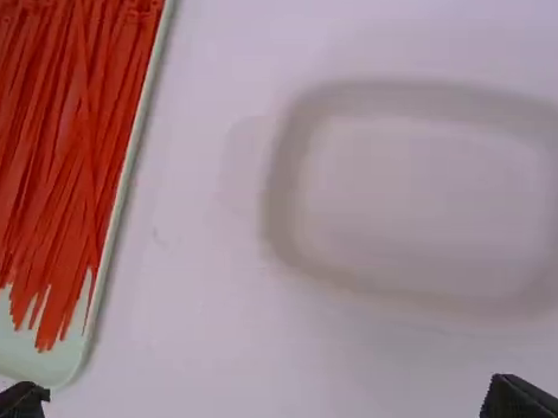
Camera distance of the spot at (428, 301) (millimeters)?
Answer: 286 millimeters
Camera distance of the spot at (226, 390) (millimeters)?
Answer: 309 millimeters
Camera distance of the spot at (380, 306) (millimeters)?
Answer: 288 millimeters
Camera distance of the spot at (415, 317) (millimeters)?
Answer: 272 millimeters
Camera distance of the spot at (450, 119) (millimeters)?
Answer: 302 millimeters
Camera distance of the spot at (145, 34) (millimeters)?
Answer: 356 millimeters
